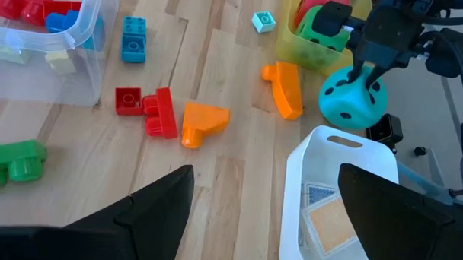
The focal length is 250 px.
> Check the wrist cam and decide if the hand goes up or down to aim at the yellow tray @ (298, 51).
up
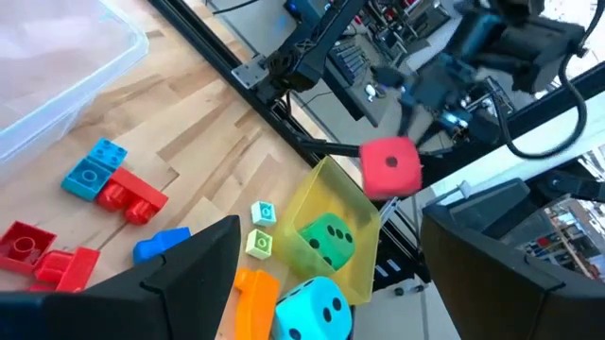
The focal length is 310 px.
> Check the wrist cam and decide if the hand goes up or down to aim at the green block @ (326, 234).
down
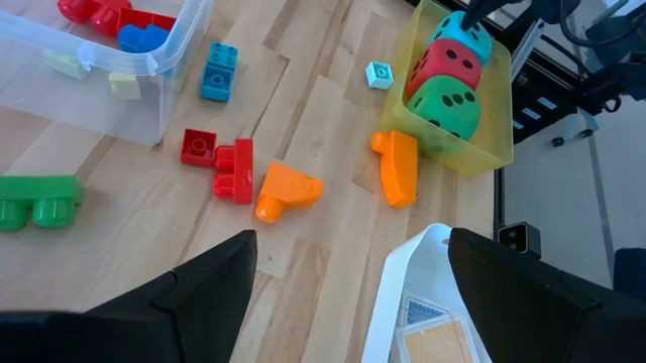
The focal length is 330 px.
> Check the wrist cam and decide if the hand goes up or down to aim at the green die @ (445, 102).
up
